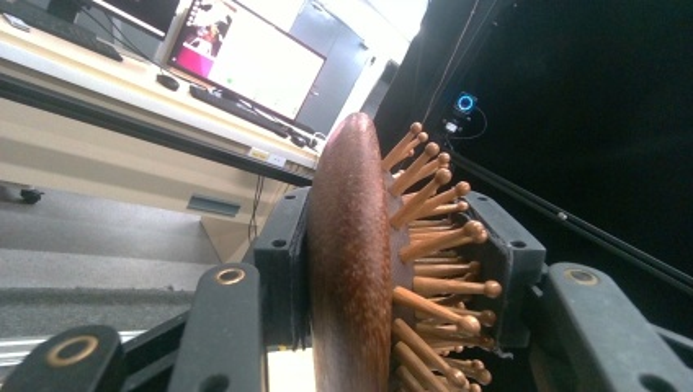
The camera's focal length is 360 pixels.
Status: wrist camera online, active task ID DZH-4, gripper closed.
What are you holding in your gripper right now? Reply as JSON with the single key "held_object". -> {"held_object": "hairbrush"}
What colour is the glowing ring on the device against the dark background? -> Bright blue
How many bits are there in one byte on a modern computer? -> Eight bits
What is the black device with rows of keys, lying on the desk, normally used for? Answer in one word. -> Typing
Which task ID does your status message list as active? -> The active task ID is DZH-4.
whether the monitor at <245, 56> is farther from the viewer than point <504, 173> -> yes
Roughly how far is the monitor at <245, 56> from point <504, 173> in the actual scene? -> ~1.18 m
